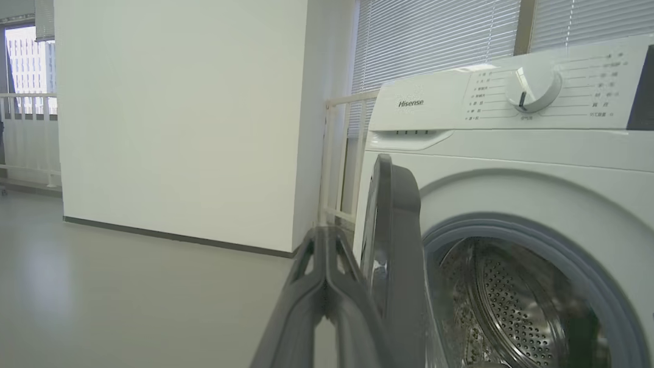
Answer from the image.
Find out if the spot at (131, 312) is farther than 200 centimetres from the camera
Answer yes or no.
no
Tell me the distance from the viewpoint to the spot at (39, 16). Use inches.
I'd say 90.9 inches.
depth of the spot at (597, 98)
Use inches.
Close to 11.1 inches.
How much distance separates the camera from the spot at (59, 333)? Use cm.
It's roughly 87.8 centimetres from the lens.
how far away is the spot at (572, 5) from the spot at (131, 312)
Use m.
They're about 1.857 metres apart.
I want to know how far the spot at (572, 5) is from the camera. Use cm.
The camera is 98.6 centimetres from the spot at (572, 5).
